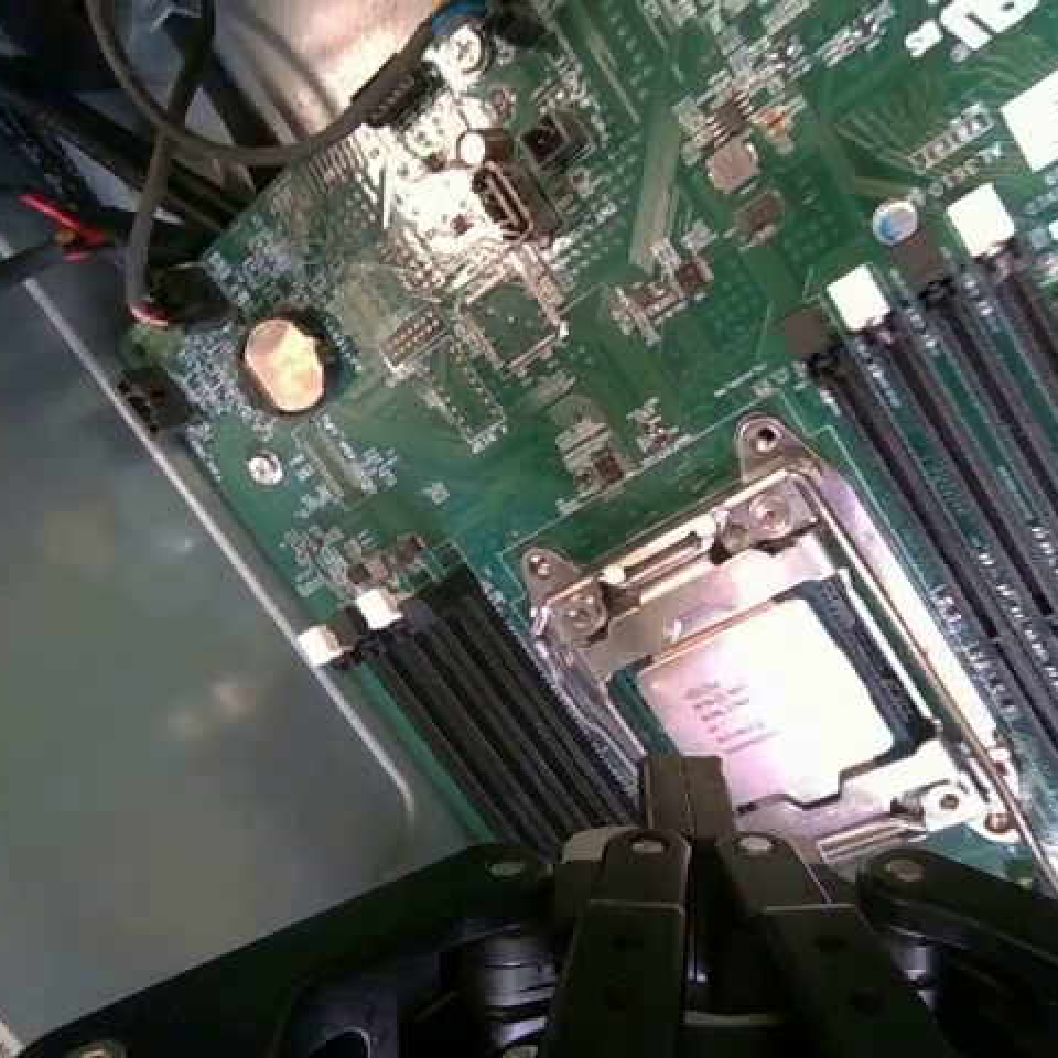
Check whether the width of the coin battery is under 5cm. True or false?
=> True.
What distance is the cpu cover from the camera at? No need to be exact.
=> Approx. 18cm.
distance from camera to the coin battery? No need to be exact.
=> Approx. 18cm.
